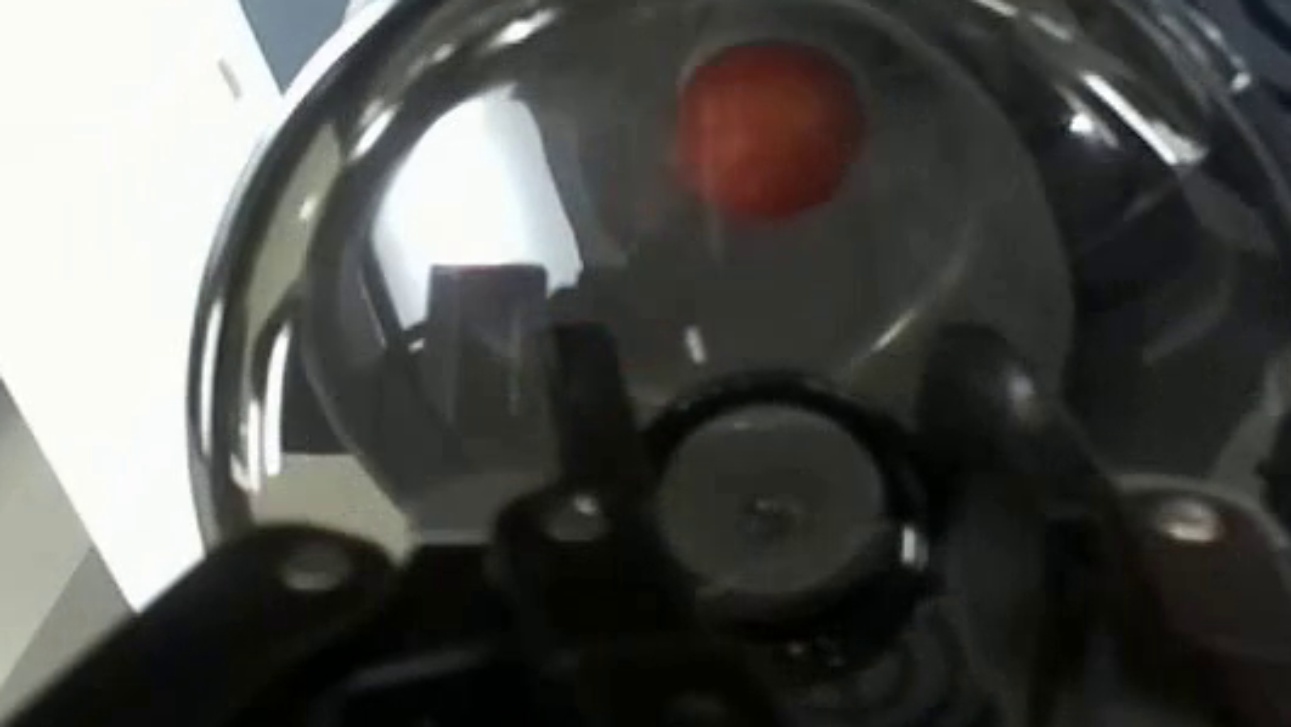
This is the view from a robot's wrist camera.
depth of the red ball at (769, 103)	178 millimeters
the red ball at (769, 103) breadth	18 millimeters
